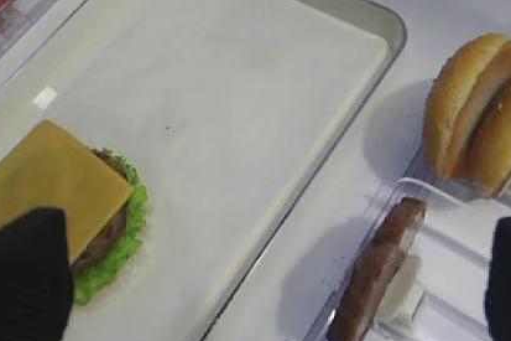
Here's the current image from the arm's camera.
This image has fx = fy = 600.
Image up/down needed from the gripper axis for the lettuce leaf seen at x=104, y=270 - Down
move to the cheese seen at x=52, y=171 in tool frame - Left by 15 cm, down by 11 cm and forward by 25 cm
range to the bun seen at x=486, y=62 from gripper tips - 25 cm
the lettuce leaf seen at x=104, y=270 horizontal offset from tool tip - Left by 12 cm
